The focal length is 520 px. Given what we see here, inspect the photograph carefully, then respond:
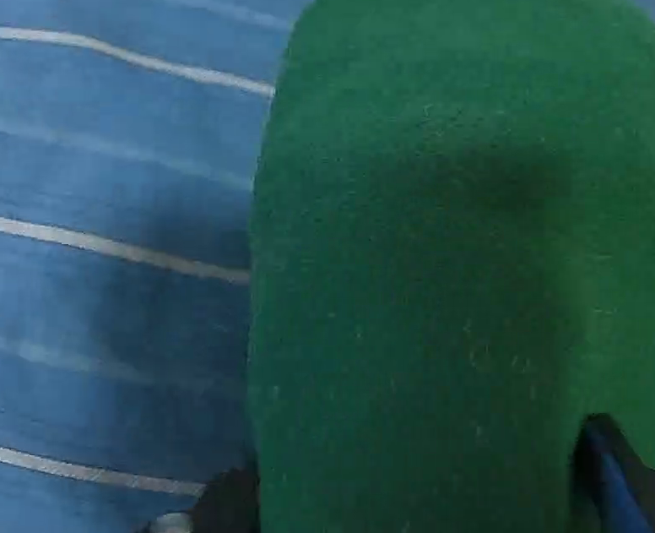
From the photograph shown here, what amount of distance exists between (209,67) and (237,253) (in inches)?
2.79

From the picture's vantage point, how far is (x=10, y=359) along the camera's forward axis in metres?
0.14

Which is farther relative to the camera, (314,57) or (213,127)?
(213,127)

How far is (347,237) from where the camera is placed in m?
0.09

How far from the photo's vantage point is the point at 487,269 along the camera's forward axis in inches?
3.50

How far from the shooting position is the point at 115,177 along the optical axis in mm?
161

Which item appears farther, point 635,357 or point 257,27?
point 257,27

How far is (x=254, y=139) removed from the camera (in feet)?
0.58

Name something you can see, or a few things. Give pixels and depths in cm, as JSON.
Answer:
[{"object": "green garment", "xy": [479, 235], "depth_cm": 9.1}, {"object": "blue striped sheet", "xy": [13, 116], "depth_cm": 15.4}]

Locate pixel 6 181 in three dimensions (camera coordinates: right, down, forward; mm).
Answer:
(-110, -28, 149)

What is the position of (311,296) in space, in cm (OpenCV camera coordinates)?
(-0.3, 0.5, 9.2)

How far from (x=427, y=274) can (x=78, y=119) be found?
0.14m

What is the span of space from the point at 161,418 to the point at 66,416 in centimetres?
3.1

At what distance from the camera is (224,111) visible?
0.581 ft

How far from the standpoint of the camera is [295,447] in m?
0.09

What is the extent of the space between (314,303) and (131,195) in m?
0.10

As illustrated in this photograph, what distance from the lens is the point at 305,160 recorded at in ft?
0.32
